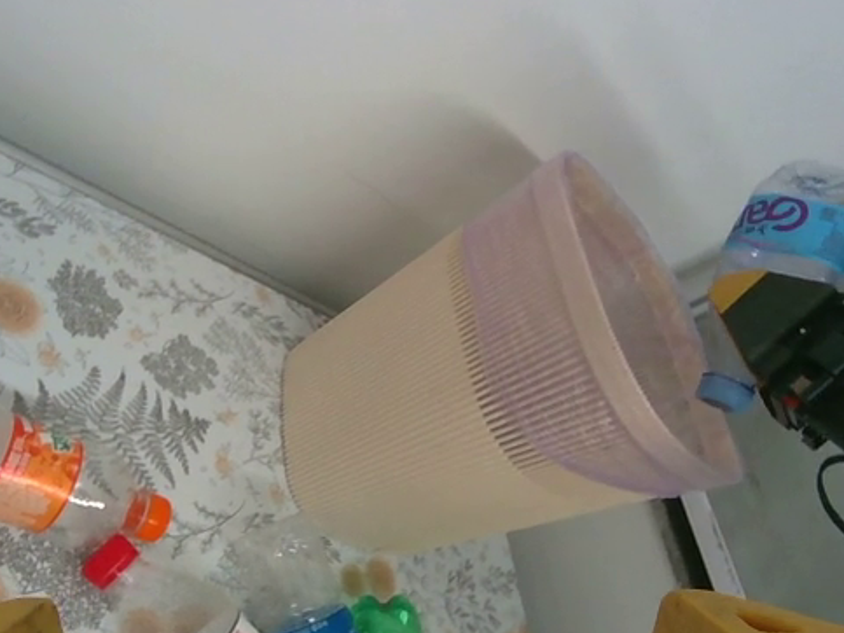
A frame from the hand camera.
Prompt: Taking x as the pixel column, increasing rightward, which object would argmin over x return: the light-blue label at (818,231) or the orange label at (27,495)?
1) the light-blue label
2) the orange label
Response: 2

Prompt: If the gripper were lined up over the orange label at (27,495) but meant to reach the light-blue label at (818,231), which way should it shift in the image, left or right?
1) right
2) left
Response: 1

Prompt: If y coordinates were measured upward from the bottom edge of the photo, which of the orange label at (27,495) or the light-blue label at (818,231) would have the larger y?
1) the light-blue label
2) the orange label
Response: 1

